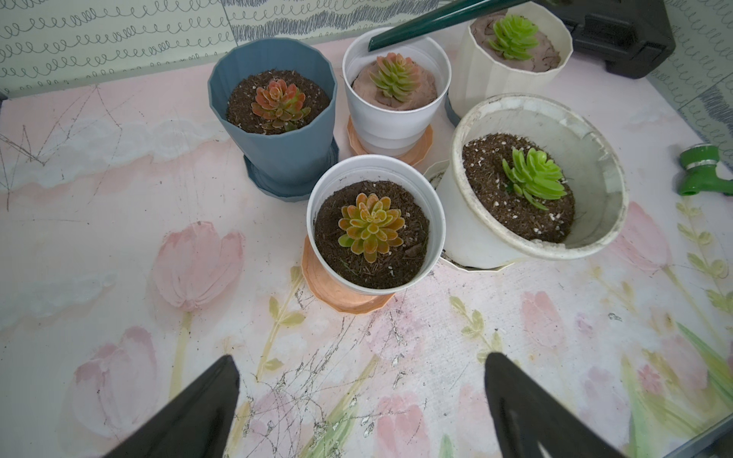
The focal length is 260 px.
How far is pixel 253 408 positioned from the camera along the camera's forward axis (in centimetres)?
28.1

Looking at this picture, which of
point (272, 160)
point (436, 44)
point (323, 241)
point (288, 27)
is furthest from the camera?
point (288, 27)

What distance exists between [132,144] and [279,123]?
0.266 metres

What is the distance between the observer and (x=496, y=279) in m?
0.349

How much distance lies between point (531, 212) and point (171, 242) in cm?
43.3

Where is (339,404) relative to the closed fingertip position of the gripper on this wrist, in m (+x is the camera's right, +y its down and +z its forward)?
(-0.025, 0.140, 0.192)

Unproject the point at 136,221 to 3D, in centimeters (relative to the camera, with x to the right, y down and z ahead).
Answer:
(-30.2, -0.2, 34.4)

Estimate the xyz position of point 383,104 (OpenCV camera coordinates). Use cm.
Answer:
(2.6, -13.4, 30.8)

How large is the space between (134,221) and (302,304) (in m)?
0.251

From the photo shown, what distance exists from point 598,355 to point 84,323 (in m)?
0.624

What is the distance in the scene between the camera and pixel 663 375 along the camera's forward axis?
0.320 meters

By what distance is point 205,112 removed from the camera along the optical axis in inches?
16.19

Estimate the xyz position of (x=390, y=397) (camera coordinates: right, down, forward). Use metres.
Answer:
(0.033, 0.186, 0.293)

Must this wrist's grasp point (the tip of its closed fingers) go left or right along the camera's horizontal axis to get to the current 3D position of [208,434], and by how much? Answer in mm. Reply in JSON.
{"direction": "left", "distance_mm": 48}

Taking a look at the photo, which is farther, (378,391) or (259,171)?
(259,171)

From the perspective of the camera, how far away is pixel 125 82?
0.421 metres

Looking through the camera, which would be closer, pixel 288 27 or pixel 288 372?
pixel 288 372

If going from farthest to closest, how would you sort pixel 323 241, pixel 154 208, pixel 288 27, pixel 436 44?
1. pixel 288 27
2. pixel 154 208
3. pixel 436 44
4. pixel 323 241

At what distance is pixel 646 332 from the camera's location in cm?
33.7

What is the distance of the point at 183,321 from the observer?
0.306 metres

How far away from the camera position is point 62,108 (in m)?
0.396

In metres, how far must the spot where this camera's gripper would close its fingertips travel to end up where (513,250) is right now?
0.198

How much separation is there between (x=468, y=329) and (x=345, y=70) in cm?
33.4

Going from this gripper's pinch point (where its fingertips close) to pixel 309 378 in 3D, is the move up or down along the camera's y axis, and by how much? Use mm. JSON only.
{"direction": "down", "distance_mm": 116}

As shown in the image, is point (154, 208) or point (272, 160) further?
point (154, 208)

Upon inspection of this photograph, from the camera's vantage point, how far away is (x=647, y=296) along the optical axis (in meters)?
0.354

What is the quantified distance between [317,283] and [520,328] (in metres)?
0.265
